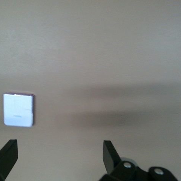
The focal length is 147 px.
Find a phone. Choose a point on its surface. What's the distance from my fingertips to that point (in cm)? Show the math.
Where the fingertips would meet: pixel (61, 144), depth ≈ 16.4 cm
Phone: pixel (18, 109), depth ≈ 37.5 cm
Ahead = object depth − fingertip depth = 37.5 − 16.4 = 21.1 cm
Right of the fingertips ≈ -12.7 cm
Down from the fingertips ≈ -1.2 cm
Distance = √(ahead² + right² + down²) = √(21.1² + (-12.7)² + (-1.2)²) = 24.7 cm
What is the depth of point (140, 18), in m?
0.334
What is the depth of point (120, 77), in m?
0.360
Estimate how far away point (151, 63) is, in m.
0.350
